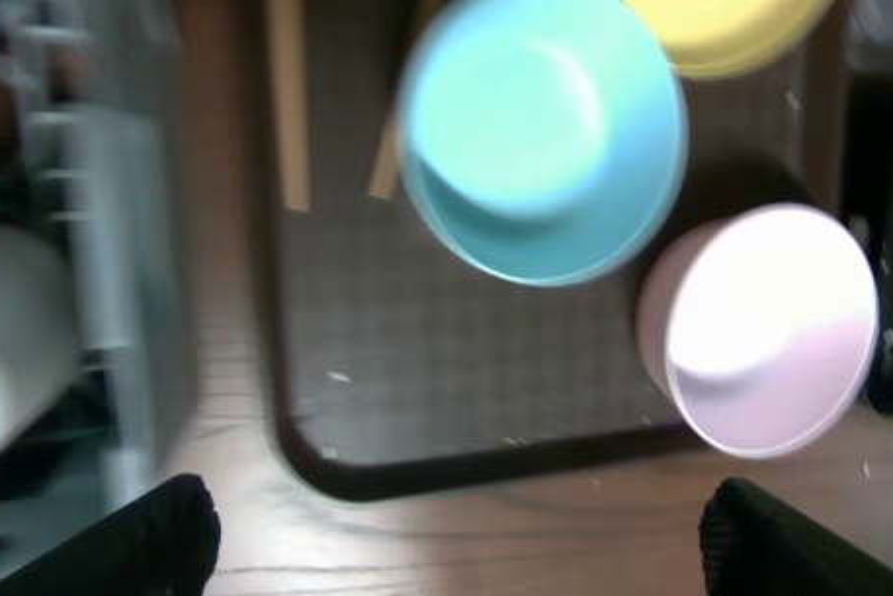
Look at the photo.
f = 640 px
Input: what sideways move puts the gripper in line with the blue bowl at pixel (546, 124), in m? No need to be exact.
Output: Right 0.04 m.
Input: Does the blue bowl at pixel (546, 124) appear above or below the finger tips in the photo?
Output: Above.
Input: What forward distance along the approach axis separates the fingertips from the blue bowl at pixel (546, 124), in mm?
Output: About 226 mm.
